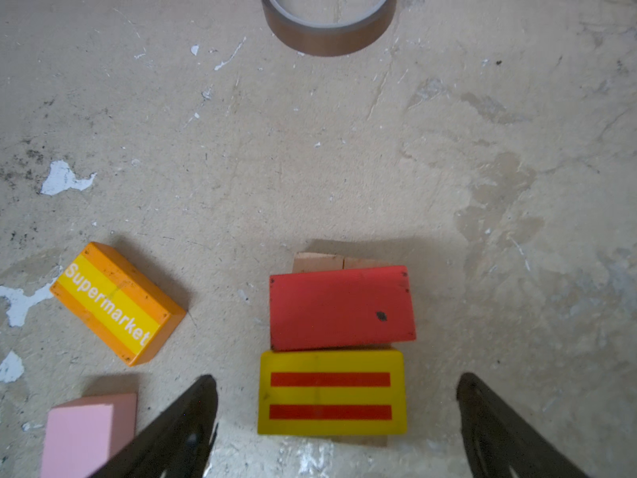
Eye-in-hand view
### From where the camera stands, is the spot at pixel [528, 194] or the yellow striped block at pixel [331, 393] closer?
The yellow striped block at pixel [331, 393] sits closer.

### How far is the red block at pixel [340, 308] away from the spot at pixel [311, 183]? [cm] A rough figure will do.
It comes to 7 centimeters.

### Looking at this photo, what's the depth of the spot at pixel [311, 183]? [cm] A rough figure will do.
Maybe 16 centimeters.

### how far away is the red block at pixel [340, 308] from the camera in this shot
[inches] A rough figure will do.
The camera is 4 inches from the red block at pixel [340, 308].

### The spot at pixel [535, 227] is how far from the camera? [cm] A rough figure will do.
I'd say 14 centimeters.

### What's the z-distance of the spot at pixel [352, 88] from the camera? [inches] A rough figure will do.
Close to 7 inches.

